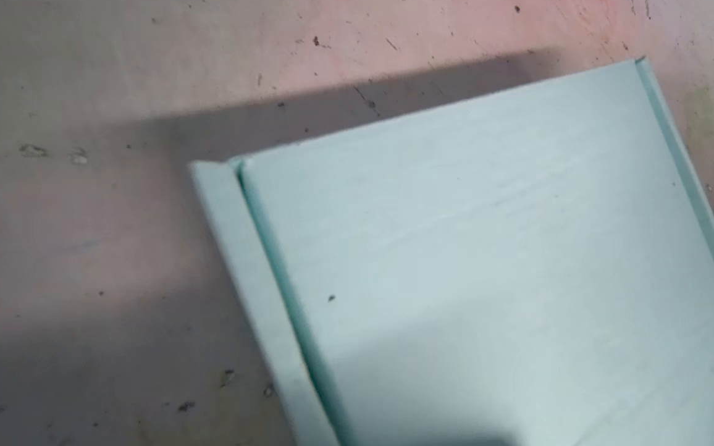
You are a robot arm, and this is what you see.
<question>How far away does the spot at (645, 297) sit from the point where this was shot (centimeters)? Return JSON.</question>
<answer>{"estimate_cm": 11.8}</answer>
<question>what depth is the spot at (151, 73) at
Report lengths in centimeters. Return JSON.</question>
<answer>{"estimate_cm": 13.3}</answer>
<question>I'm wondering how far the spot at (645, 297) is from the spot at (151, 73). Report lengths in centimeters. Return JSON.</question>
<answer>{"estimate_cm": 16.2}</answer>
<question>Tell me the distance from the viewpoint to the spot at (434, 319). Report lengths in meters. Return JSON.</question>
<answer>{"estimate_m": 0.092}</answer>
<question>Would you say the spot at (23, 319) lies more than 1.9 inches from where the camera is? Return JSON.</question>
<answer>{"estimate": true}</answer>
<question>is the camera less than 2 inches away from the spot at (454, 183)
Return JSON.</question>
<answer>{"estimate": false}</answer>
